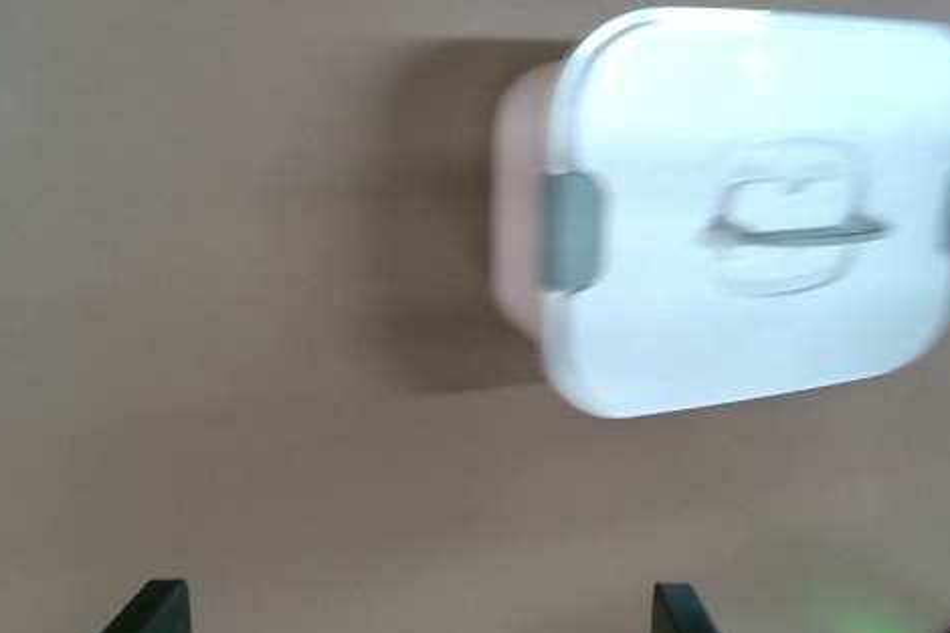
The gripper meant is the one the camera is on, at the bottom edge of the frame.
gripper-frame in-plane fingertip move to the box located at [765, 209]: right: 19 cm, up: 11 cm
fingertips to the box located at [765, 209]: 39 cm
